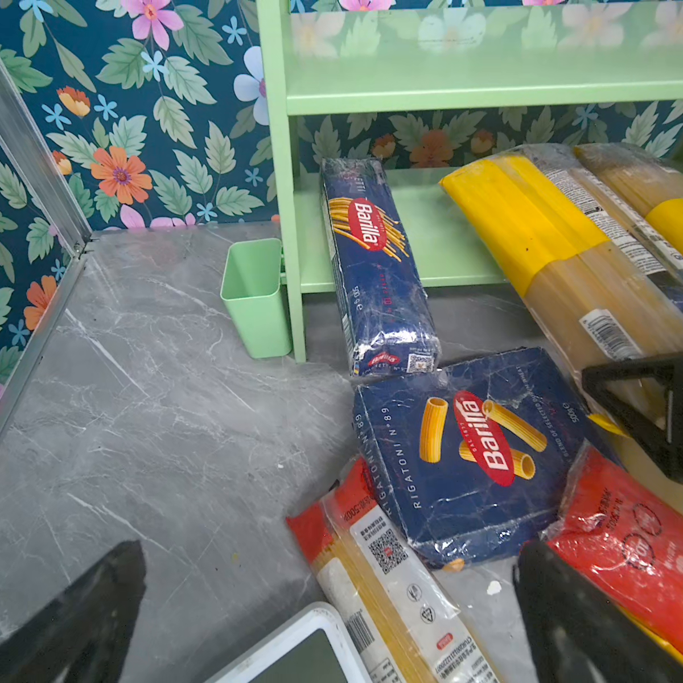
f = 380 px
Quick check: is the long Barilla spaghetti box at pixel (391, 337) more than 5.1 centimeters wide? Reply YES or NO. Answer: YES
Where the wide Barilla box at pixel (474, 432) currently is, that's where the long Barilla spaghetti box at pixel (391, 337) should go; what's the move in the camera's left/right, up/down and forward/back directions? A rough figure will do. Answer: right: 8 centimeters; down: 8 centimeters; forward: 6 centimeters
